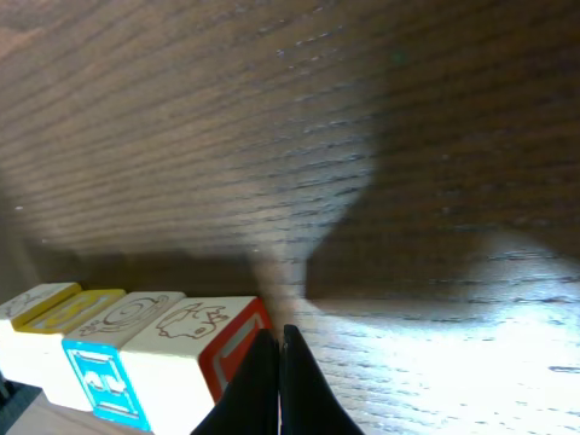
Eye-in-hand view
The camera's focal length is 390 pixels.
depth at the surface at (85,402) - 12.6 cm.
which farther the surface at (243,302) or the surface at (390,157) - The surface at (243,302).
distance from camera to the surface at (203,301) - 12.0 cm.
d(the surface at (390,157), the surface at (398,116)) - 0.9 cm.
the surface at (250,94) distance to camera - 9.3 cm.
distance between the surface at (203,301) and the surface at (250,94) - 6.4 cm.
